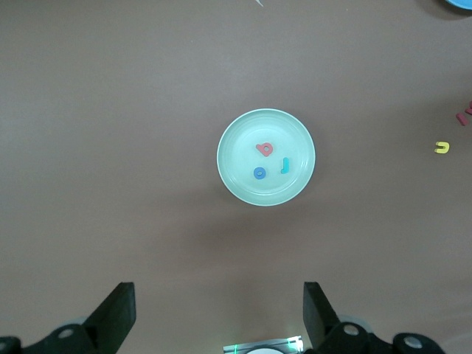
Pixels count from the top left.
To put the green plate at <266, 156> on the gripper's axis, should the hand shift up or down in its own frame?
up
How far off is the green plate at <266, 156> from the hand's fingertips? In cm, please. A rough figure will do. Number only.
45
